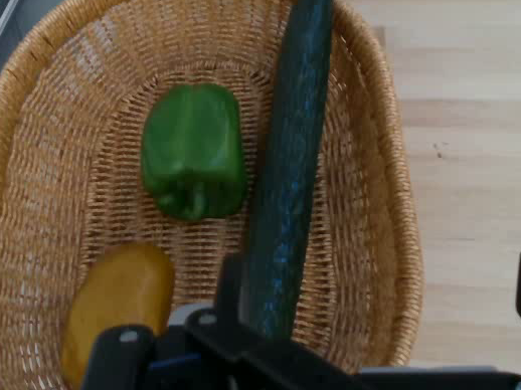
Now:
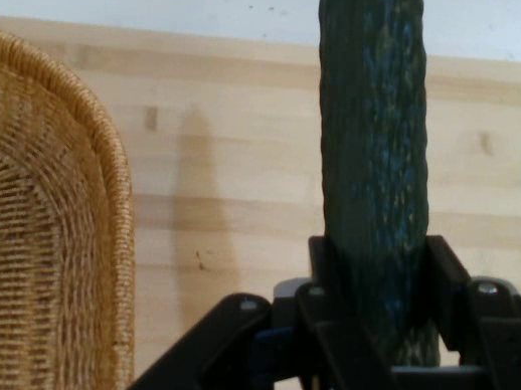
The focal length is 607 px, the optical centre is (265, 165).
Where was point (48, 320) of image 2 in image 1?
[320, 195]
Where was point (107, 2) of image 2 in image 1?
out of view
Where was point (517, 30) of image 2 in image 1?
out of view
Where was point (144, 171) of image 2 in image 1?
hidden
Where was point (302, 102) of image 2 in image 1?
[517, 11]
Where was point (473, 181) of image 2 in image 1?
out of view
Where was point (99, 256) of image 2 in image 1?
[358, 142]
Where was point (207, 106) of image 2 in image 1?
[428, 22]
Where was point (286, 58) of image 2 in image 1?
out of view
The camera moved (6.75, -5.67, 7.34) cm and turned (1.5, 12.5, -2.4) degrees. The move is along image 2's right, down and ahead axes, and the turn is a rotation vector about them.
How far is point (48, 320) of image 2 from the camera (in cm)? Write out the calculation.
Match in image 1: (320, 195)
Lens distortion: small
Without the rotation = (320, 195) rotated by (-1.5, -12.5, 2.4) degrees = (185, 211)
Disparity in x = 185 − 48 = 137 px
Pixels from centre = 185 − 265 = -80 px
Depth = (focal length × move right − pixels from centre × move ahead) / disparity = (607 × 6.75 − (-80) × 7.34) / 137 = (4097.25 − (-587.2)) / 137 = 4684.45 / 137 = 34.2 cm
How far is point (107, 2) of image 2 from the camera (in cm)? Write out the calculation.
Match in image 1: out of view, so can't triangulate
Estimated depth ≈ 48.7 cm
